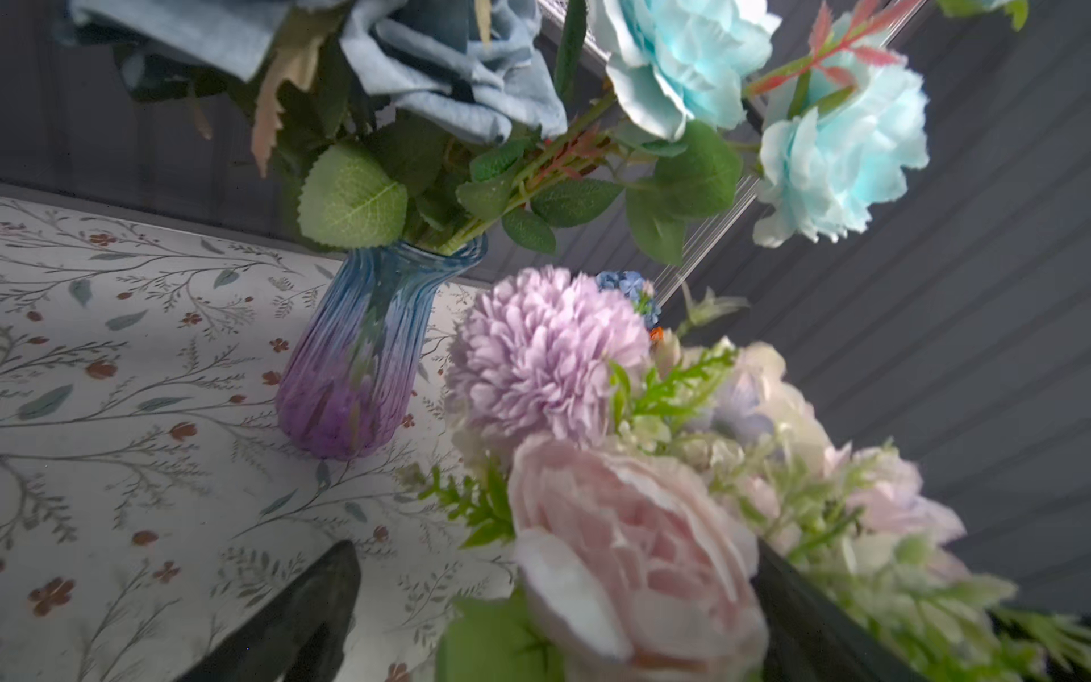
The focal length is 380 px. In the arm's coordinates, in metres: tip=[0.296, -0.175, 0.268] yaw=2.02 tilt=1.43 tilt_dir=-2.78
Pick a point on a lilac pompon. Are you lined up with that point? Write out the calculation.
Lilac pompon: at (543, 335)
Spot straight below the gripper: below the image
Offset right in the image: about -0.019 m
Offset up in the image: about 0.036 m
Image right, in the arm's axes = (cos(yaw), sin(yaw)) = (cos(2.02), sin(2.02)) = (-0.434, 0.901)
Image up, in the arm's axes = (-sin(yaw), cos(yaw)) = (-0.901, -0.434)
Move = offset right * image right + offset up * image up = -0.019 * (-0.434, 0.901) + 0.036 * (-0.901, -0.434) = (-0.024, -0.033) m
New position = tip + move = (0.296, -0.175) + (-0.024, -0.033) = (0.272, -0.208) m
Length of the move = sqrt((-0.024)^2 + (-0.033)^2) = 0.041 m
Lined up (within 0.02 m)? 0.041 >= 0.02, so no
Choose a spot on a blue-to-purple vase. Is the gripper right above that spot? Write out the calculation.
Blue-to-purple vase: at (346, 382)
Spot straight below the gripper: below the image
Offset right in the image: about -0.079 m
Offset up in the image: about 0.175 m
Image right, in the arm's axes = (cos(yaw), sin(yaw)) = (cos(2.02), sin(2.02)) = (-0.434, 0.901)
Image up, in the arm's axes = (-sin(yaw), cos(yaw)) = (-0.901, -0.434)
Move = offset right * image right + offset up * image up = -0.079 * (-0.434, 0.901) + 0.175 * (-0.901, -0.434) = (-0.123, -0.147) m
New position = tip + move = (0.296, -0.175) + (-0.123, -0.147) = (0.173, -0.322) m
Length of the move = sqrt((-0.123)^2 + (-0.147)^2) = 0.192 m
Lined up (within 0.02 m)? 0.192 >= 0.02, so no
